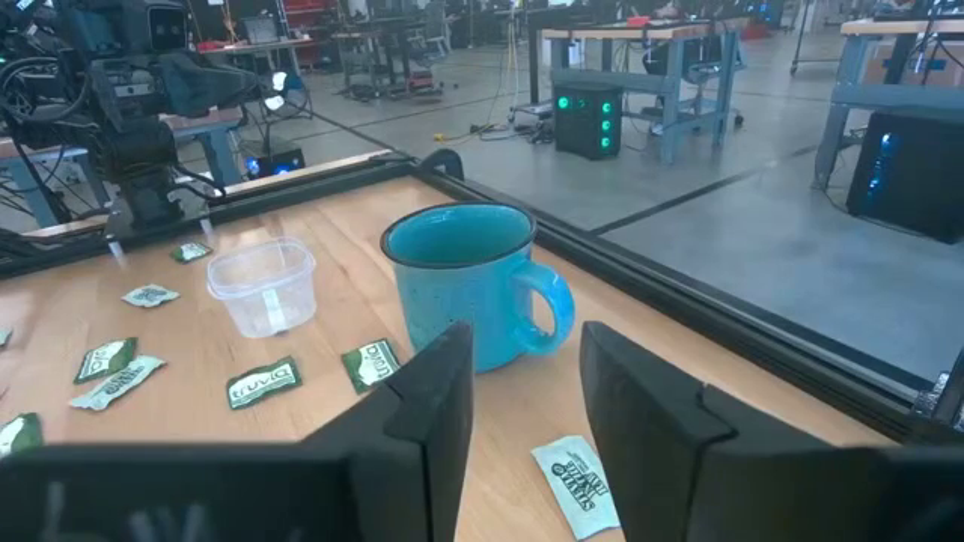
You're looking through the wrist camera. How would you move to aim straight at the green Truvia packet at <369, 362> in centimetres? Return JSON. Count right and up as positive.

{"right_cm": -9.6, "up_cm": -14.4}

whats the distance gripper tips -> the mug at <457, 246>
[centimetres] Return JSON.

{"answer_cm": 29.7}

how far in front of the tool tip is the green Truvia packet at <369, 362>, along the approach
[centimetres] Return JSON.

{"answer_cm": 23.3}

